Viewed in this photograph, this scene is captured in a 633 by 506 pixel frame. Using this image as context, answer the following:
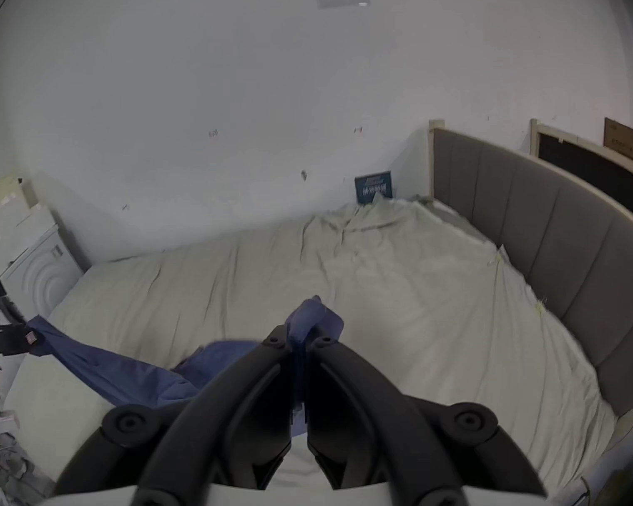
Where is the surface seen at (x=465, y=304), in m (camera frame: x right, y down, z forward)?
(0.360, 0.129, 0.496)

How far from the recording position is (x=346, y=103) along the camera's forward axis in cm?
84.9

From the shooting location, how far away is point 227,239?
1012 mm

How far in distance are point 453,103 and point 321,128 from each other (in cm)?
66.9

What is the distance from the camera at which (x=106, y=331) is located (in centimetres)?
58.9

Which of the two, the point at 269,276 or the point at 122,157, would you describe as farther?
the point at 122,157

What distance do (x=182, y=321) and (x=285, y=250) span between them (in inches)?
16.79

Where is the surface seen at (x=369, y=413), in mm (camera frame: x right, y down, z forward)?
(15, 45, 56)

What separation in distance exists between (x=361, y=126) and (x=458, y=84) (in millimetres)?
561

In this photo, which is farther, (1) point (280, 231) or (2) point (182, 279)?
(1) point (280, 231)

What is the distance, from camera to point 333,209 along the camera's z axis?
110.9 cm

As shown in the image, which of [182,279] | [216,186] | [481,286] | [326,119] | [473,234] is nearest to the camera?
[481,286]

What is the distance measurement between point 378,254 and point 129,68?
1.32m

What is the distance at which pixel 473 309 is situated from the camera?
47.7 centimetres

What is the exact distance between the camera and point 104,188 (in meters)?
0.90

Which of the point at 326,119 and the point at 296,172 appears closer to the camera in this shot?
the point at 326,119

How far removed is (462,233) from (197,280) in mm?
926

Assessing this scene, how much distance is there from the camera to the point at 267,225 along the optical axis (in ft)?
3.52

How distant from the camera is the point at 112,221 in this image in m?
1.02

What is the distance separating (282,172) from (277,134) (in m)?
0.17

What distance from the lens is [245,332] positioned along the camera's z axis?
0.57 metres

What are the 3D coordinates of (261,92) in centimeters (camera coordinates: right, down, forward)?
(-21.5, -64.5, 78.9)

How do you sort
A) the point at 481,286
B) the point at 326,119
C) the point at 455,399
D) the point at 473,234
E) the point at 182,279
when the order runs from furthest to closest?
the point at 326,119 > the point at 182,279 > the point at 473,234 > the point at 481,286 > the point at 455,399
